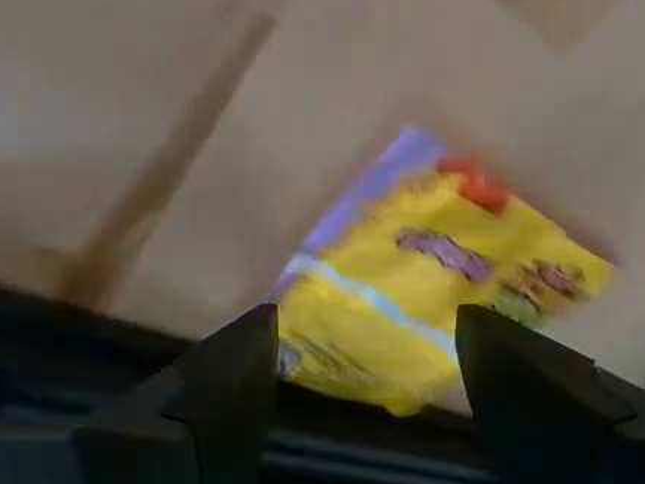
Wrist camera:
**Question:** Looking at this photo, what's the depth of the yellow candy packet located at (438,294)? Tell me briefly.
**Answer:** About 12.6 centimeters from the camera.

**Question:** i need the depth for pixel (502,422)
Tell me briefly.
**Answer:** Around 8.4 centimeters.

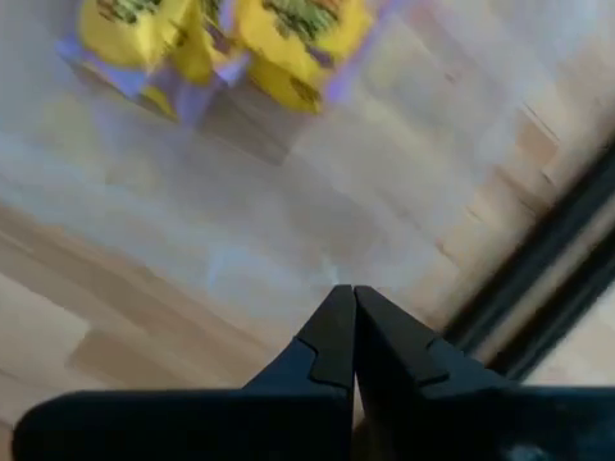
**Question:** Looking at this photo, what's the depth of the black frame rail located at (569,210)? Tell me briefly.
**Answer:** About 30.1 centimeters from the camera.

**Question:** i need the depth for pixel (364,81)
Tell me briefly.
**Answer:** Around 25.3 centimeters.

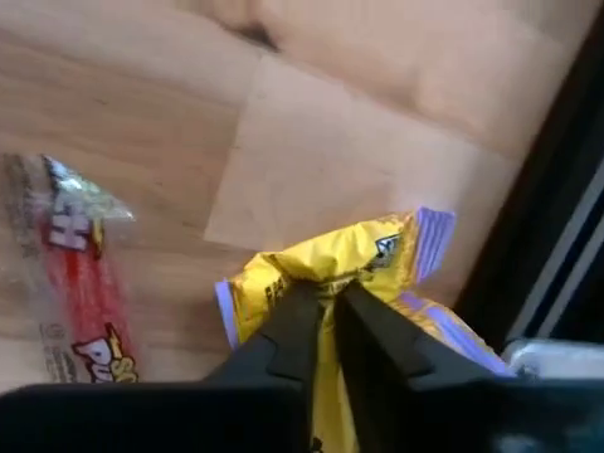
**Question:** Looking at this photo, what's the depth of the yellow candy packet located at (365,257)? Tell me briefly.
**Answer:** About 10.8 centimeters from the camera.

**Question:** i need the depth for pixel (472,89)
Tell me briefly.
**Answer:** Around 12.0 centimeters.

